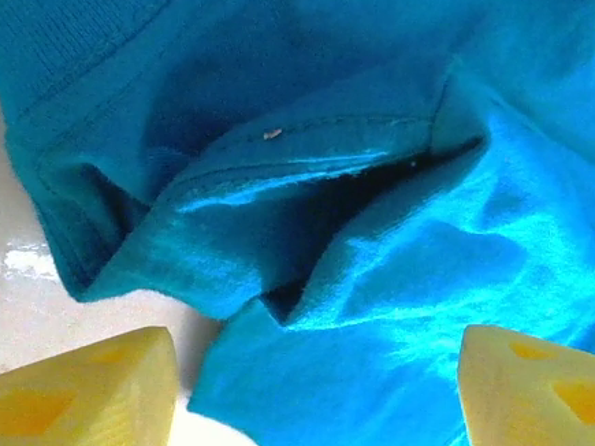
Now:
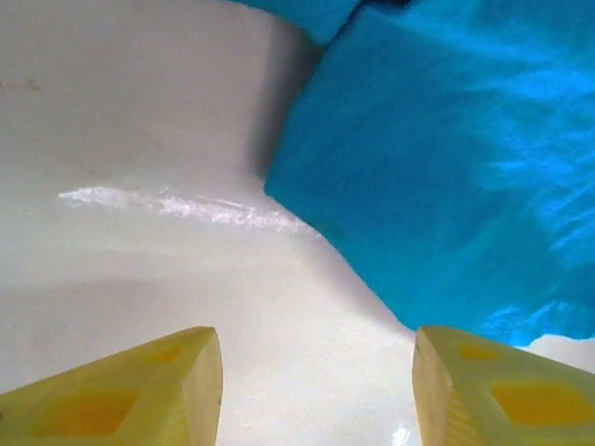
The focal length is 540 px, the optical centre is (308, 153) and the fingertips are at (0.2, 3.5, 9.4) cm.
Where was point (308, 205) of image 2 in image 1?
[227, 419]
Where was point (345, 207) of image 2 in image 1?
[259, 415]
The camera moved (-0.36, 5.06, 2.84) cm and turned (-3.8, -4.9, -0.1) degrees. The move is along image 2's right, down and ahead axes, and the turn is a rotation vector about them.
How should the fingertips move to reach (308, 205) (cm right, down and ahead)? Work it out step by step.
In image 1: (227, 419)
Lens distortion: small
Without the rotation = (227, 419) rotated by (3.8, 4.9, 0.1) degrees = (275, 374)
Disparity in y = 374 − 205 = 169 px
Pixels from centre = 374 − 153 = 221 px
Depth = (focal length × move down − pixels from centre × move ahead) ÷ disparity = (540 × 5.06 − 221 × 2.84) ÷ 169 = (2732.4 − 627.64) ÷ 169 = 2104.76 ÷ 169 = 12.5 cm
Right of the camera = (x − centre x) × depth ÷ focal length = (308 − 308) × 12.5 ÷ 540 = 0.0 cm
Down from the camera = (y − centre y) × depth ÷ focal length = (205 − 153) × 12.5 ÷ 540 = 1.2 cm
From the fingertips = (right, down, depth) − fingertips = (0.0, 1.2, 12.5) − (0.2, 3.5, 9.4) = (-0.2, -2.3, 3.1) cm
Between the fingers? no
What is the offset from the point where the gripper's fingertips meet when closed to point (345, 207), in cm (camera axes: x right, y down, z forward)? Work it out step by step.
In image 1: (259, 415)
Lens distortion: small
Without the rotation = (259, 415) rotated by (3.8, 4.9, 0.1) degrees = (306, 371)
Disparity in y = 371 − 207 = 164 px
Pixels from centre = 371 − 153 = 218 px
Depth = (focal length × move down − pixels from centre × move ahead) ÷ disparity = (540 × 5.06 − 218 × 2.84) ÷ 164 = (2732.4 − 619.12) ÷ 164 = 2113.28 ÷ 164 = 12.9 cm
Right of the camera = (x − centre x) × depth ÷ focal length = (345 − 308) × 12.9 ÷ 540 = 0.9 cm
Down from the camera = (y − centre y) × depth ÷ focal length = (207 − 153) × 12.9 ÷ 540 = 1.3 cm
From the fingertips = (right, down, depth) − fingertips = (0.9, 1.3, 12.9) − (0.2, 3.5, 9.4) = (0.7, -2.2, 3.5) cm
Between the fingers? no
